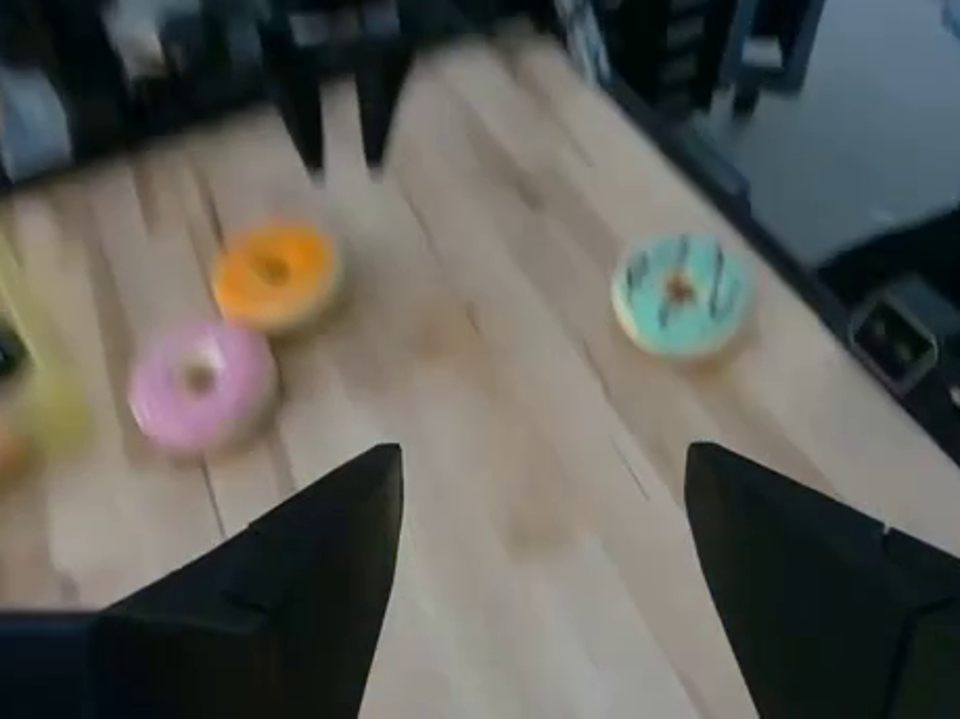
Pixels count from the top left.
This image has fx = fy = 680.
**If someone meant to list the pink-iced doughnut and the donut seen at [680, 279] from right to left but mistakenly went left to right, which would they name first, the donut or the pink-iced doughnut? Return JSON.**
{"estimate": "the pink-iced doughnut"}

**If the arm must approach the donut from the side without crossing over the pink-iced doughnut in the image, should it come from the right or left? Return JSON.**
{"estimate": "right"}

